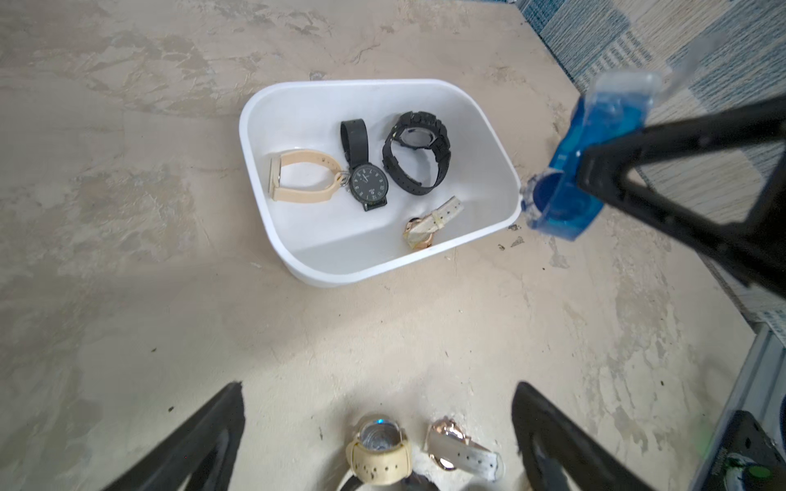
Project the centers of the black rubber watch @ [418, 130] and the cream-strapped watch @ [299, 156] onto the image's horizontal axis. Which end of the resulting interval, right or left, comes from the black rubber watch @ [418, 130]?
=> right
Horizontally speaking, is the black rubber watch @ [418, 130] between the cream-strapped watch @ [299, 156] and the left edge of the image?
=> no
